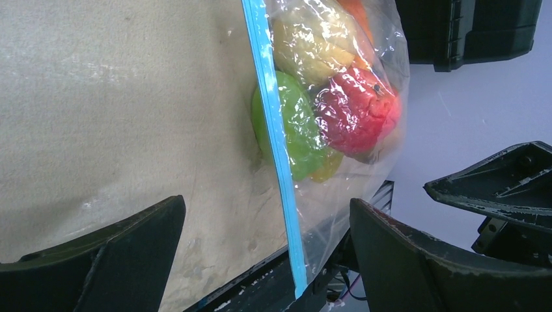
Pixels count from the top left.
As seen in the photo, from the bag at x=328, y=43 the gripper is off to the left.
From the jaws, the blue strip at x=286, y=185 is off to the right as seen in the photo.
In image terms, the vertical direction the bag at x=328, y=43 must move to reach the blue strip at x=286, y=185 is down.
